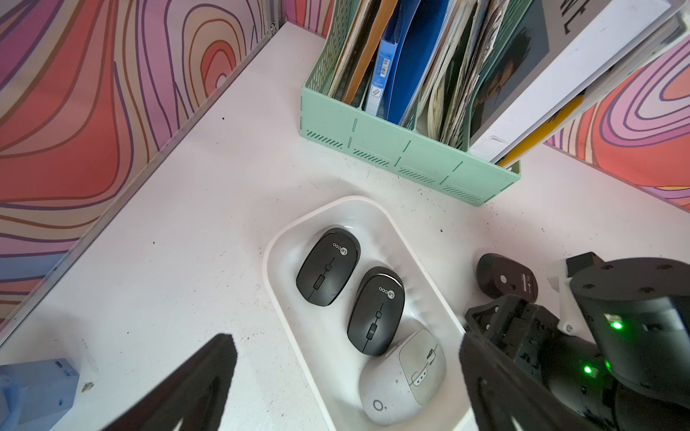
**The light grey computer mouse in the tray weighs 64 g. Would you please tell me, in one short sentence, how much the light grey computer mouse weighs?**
The light grey computer mouse weighs 64 g.

**If I'm looking through this camera, how far away is the storage box located at (350, 200) in inches?**
12.2 inches.

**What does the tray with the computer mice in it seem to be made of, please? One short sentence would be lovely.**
It seems to be made of smooth plastic.

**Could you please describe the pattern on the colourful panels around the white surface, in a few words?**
Wavy, concentric multicoloured swirls

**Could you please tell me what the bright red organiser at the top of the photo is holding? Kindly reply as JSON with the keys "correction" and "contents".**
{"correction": "The organiser is mint green, not bright red.", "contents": "books, folders and papers"}

**What's the camera depth reading for the spot at (274, 211) in inches?**
13.3 inches.

**Q: distance between the spot at (353, 290) and the storage box located at (350, 200) in inches?**
4.3 inches.

